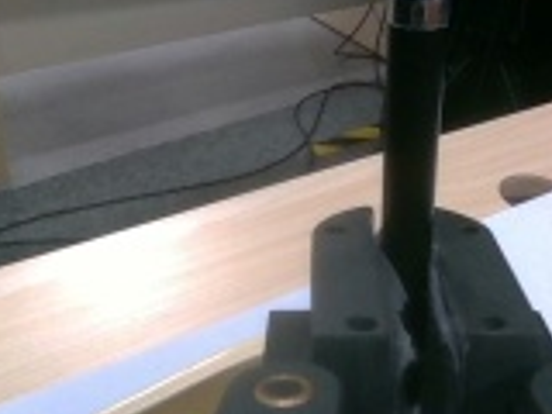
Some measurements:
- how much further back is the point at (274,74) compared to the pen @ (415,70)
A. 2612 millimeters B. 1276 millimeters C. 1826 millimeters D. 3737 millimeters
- C
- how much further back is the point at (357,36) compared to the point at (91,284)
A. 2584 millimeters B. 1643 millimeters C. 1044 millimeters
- B
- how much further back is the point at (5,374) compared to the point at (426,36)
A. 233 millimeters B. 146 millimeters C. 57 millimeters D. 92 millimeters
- A
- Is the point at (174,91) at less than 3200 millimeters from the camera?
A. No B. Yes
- B
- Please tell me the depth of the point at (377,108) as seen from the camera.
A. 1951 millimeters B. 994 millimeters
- A
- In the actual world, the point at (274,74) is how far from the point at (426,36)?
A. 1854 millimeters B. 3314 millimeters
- A
